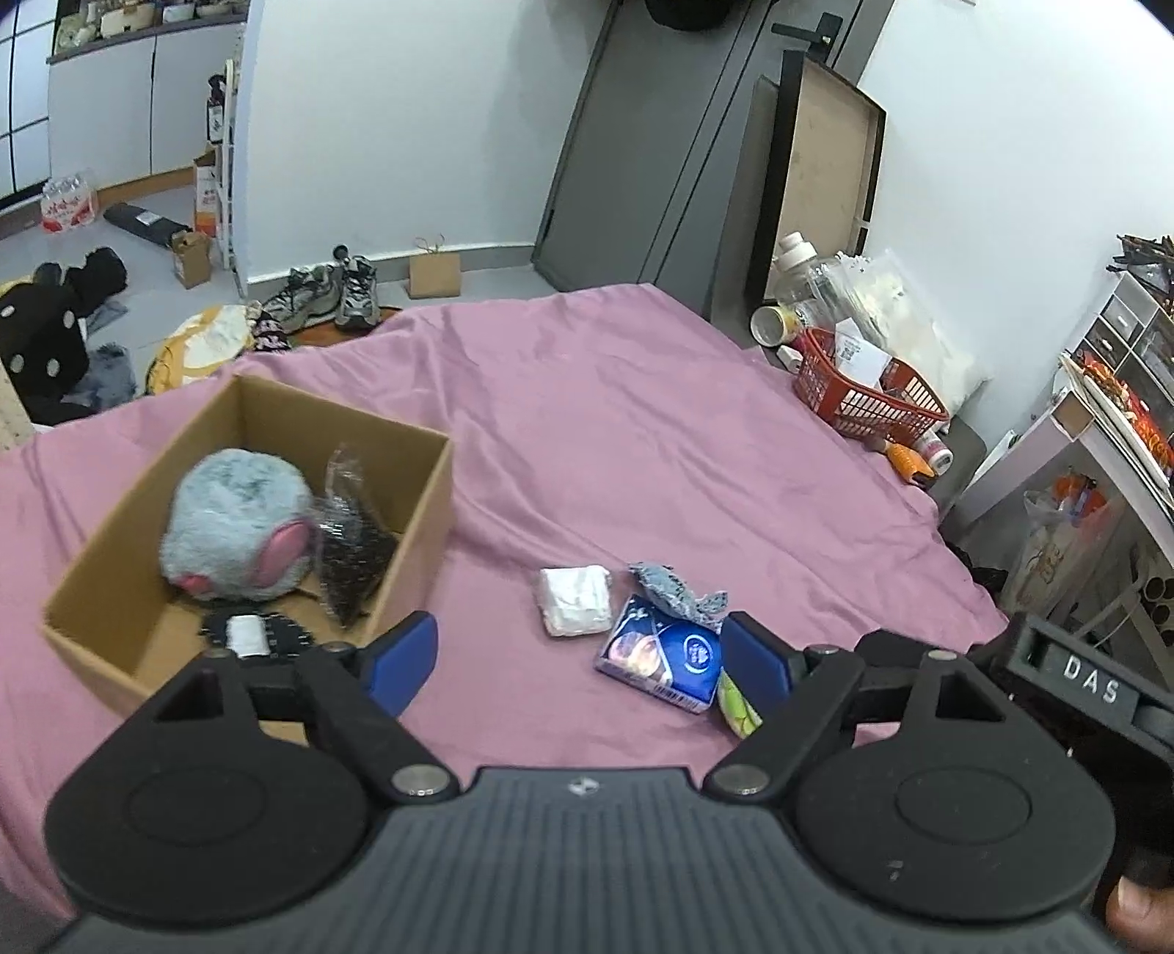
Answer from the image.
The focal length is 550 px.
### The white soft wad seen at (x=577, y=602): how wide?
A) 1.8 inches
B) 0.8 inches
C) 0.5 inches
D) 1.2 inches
A

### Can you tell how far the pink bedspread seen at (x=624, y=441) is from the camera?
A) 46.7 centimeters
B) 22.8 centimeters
A

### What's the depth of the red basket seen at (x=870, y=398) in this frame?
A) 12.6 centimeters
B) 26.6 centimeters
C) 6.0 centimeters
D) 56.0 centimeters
D

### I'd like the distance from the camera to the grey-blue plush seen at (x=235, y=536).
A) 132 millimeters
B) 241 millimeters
B

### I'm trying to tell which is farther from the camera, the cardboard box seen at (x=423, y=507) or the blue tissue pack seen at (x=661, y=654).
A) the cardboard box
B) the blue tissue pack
B

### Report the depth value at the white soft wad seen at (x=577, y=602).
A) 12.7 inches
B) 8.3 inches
A

